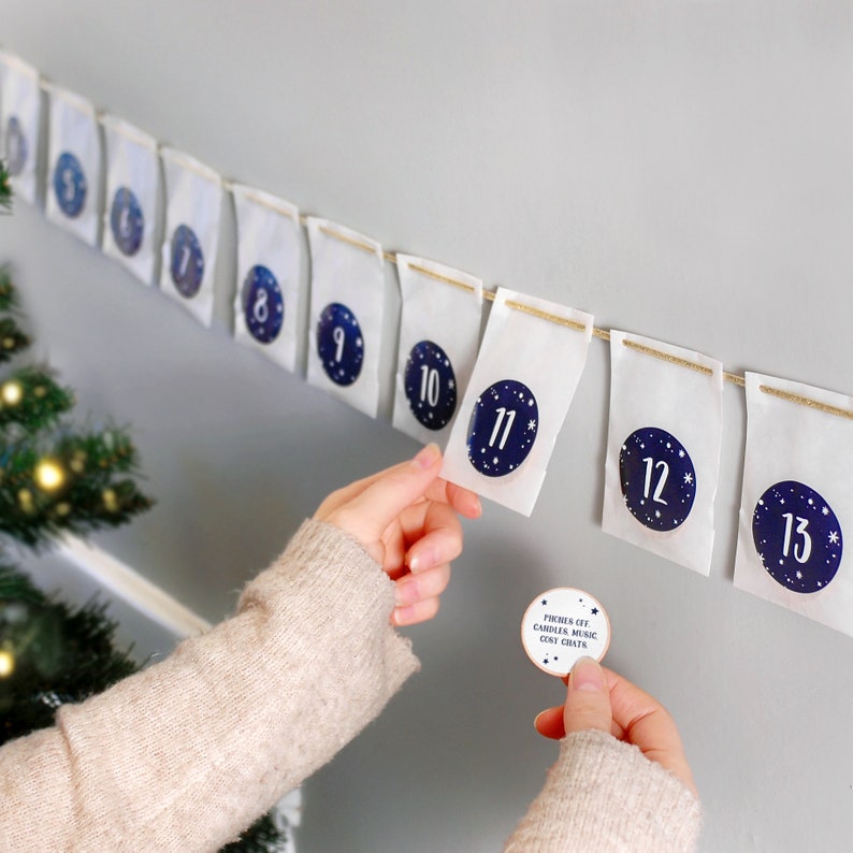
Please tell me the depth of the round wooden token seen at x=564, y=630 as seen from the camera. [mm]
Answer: approx. 634 millimeters
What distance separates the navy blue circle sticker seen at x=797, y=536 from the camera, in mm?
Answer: approx. 595 millimeters
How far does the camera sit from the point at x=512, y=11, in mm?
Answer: approx. 640 millimeters
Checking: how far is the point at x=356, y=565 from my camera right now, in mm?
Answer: approx. 627 millimeters
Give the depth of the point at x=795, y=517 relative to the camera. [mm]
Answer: approx. 594 millimeters
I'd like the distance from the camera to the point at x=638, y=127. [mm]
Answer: approx. 607 millimeters
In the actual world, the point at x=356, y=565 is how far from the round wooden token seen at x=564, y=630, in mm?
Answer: approx. 98 millimeters
